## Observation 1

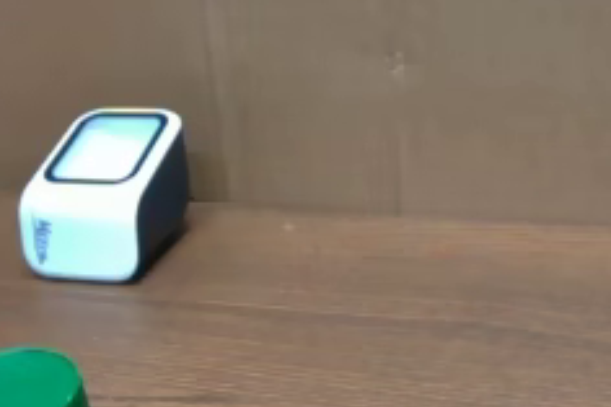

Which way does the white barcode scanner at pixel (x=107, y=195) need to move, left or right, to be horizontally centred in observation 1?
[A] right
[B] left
[A]

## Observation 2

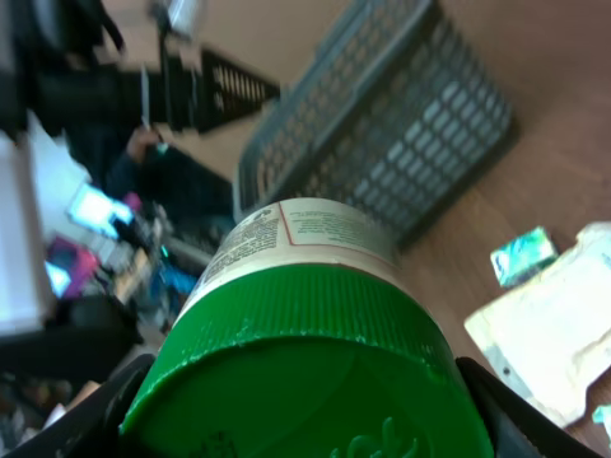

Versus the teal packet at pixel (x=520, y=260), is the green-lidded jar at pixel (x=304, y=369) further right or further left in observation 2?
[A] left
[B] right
[A]

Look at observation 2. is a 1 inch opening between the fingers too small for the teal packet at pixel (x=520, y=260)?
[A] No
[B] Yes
[B]

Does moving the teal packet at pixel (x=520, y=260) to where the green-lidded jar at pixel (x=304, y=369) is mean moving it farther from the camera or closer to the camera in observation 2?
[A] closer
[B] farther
[A]

